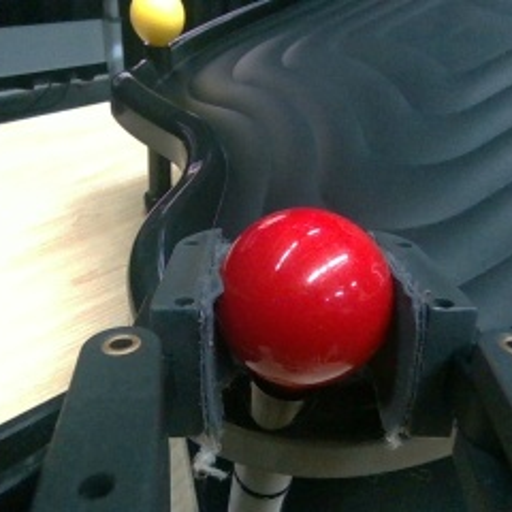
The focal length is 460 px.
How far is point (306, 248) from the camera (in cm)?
8.2
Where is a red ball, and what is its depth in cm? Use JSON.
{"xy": [306, 291], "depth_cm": 7.7}
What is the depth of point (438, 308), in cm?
7.4
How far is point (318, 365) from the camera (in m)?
0.078
